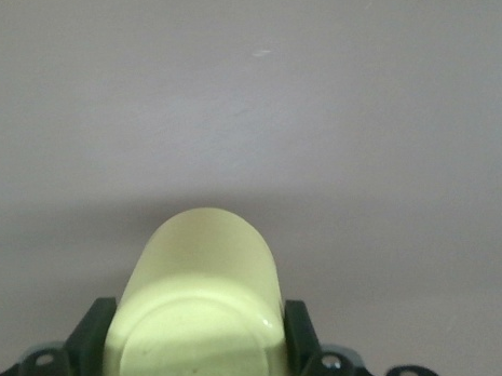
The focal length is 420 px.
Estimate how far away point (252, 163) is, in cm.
31.4
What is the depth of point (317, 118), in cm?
31.7
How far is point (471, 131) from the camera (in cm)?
32.4
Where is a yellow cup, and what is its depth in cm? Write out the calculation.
Location: (195, 343)
Edge pixels: (114, 316), (281, 316)
Size in the image = 281 - 114 = 167 px
True size: about 5.1 cm
Distance from the camera = focal length * true size / size in the image = 420 * 5.1 / 167 = 12.8 cm
